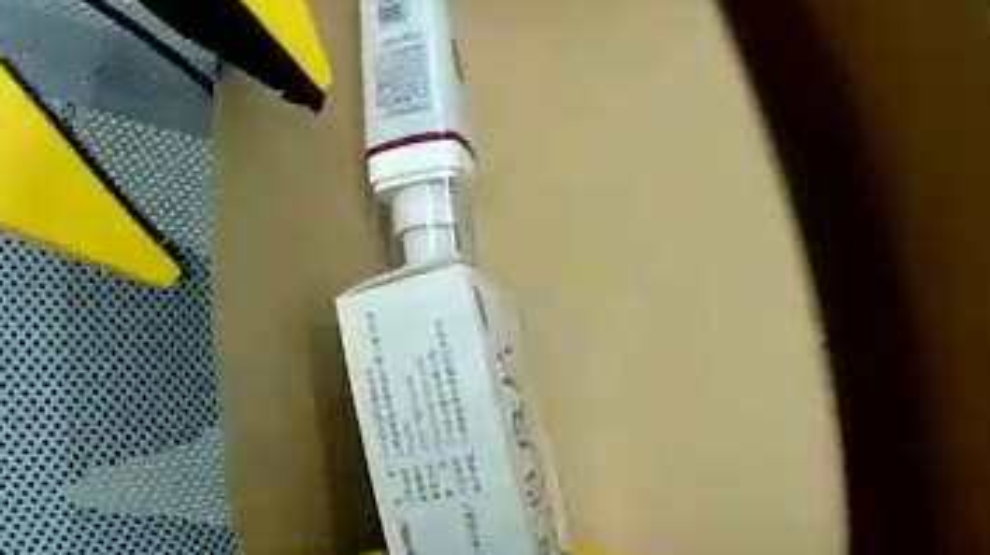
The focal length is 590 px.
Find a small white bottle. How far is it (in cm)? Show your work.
Position in the image: (419, 147)
Opposite edges: (365, 106), (460, 98)
Apparent size = √((460 - 365)² + (106 - 98)²) = 95 px
Physical size ≈ 2.7 cm
Depth = focal length × physical size / apparent size = 590 × 2.7 / 95 = 16.8 cm
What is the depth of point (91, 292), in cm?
18.8
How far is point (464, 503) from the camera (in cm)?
10.4
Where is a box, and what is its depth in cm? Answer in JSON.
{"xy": [853, 217], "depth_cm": 14.3}
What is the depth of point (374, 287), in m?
0.117
